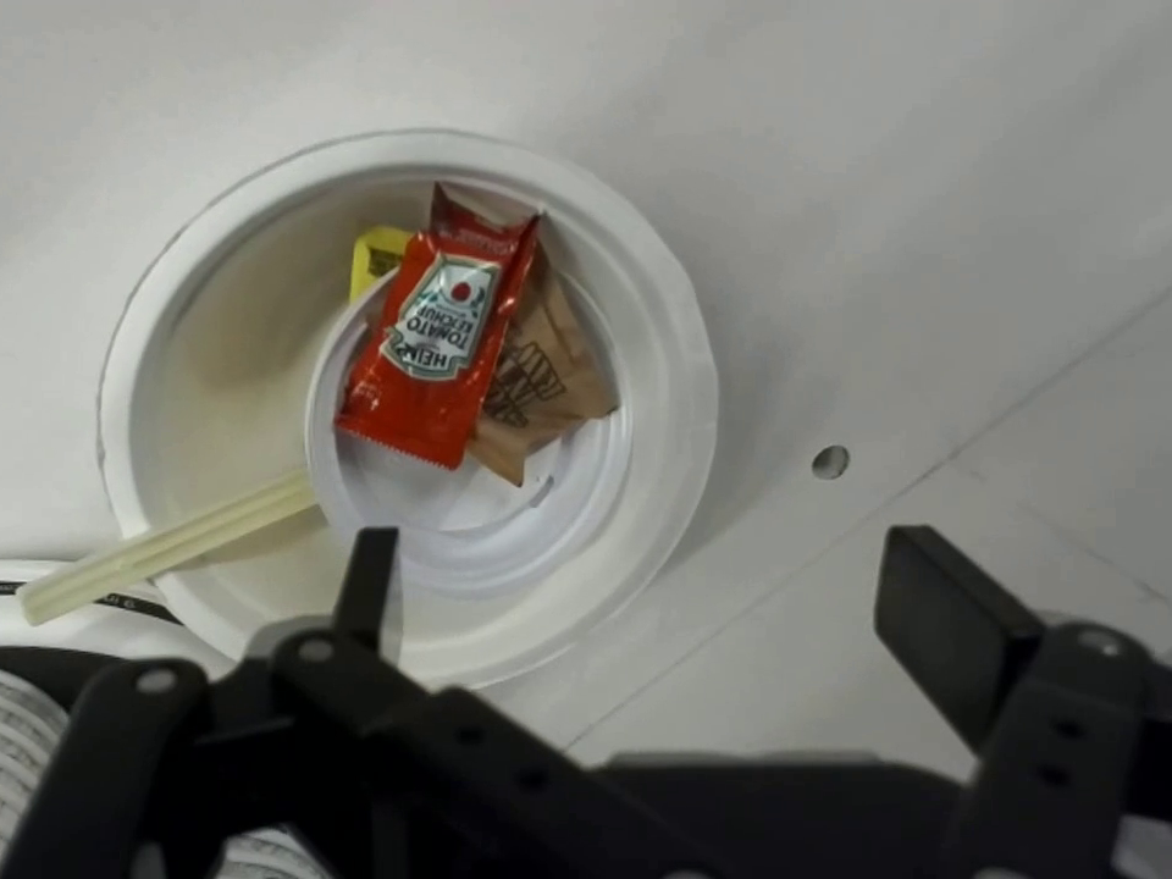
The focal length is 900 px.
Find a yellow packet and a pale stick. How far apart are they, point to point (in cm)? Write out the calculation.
Yellow packet: at (376, 254), depth ≈ 22.9 cm
Pale stick: at (202, 530), depth ≈ 21.8 cm
Gap in the image plane ≈ 8.1 cm
Depth gap = 22.9 - 21.8 = 1.1 cm
Distance = sqrt(gap in the image plane^2 + depth gap^2) = sqrt(8.1^2 + 1.1^2) = 8.2 cm
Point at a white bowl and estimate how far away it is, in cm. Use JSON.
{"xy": [674, 404], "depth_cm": 23.4}
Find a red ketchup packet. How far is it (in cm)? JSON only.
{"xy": [424, 396], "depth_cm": 21.7}
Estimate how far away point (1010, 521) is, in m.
0.340
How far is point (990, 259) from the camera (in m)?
0.291
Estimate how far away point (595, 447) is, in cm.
25.0
